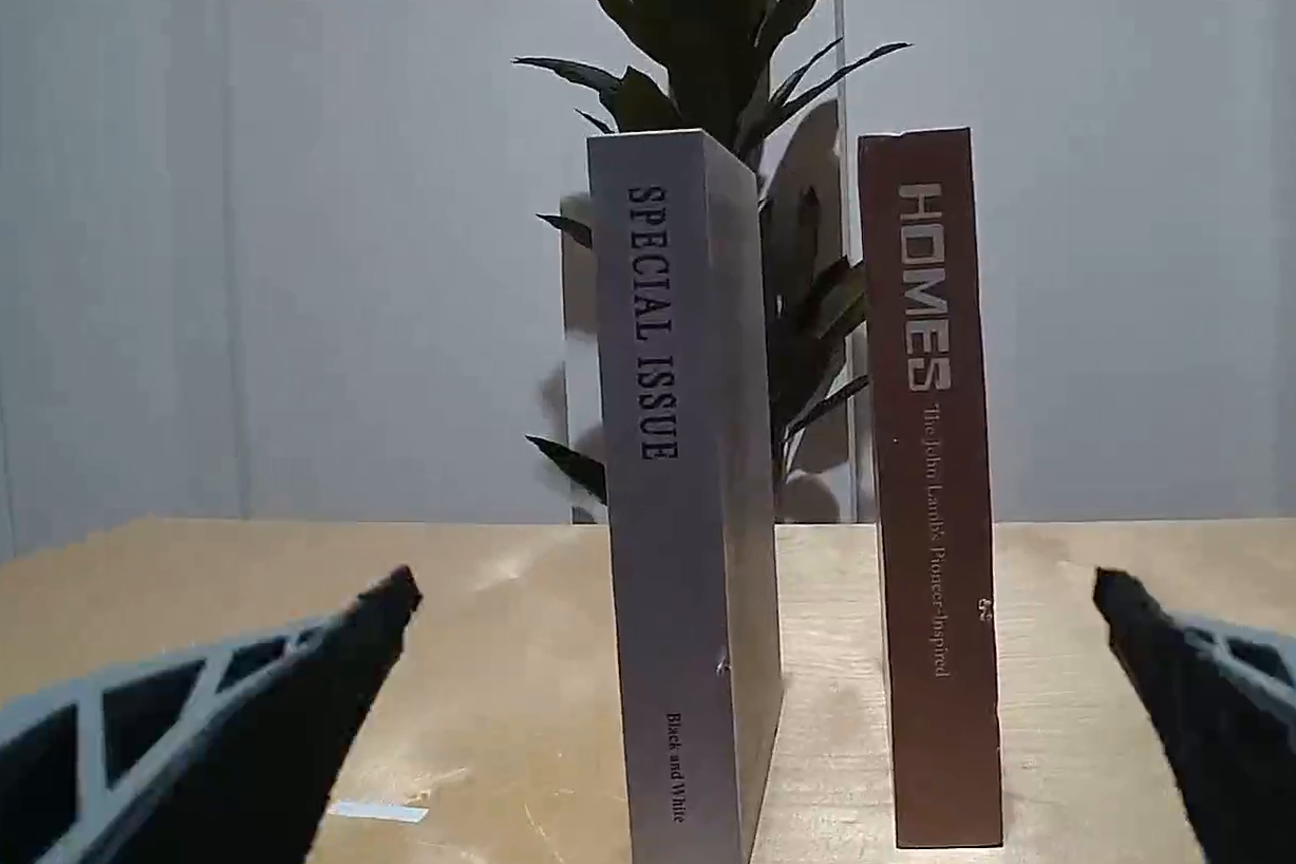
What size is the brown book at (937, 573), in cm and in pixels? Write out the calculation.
Physical size ≈ 26.9 cm
Opposite edges: (912, 133), (953, 846)
Size in pixels = √((953 − 912)² + (846 − 133)²) = 714 px
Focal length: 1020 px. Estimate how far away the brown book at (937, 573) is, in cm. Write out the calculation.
Depth = focal length × physical size ÷ size in pixels = 1020 × 26.9 ÷ 714 = 38.4 cm
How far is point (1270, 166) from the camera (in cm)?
181.8
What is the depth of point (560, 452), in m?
1.54
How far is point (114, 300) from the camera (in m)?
1.91
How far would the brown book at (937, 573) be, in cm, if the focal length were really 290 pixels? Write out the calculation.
Depth = focal length × physical size ÷ size in pixels = 290 × 26.9 ÷ 714 = 10.9 cm
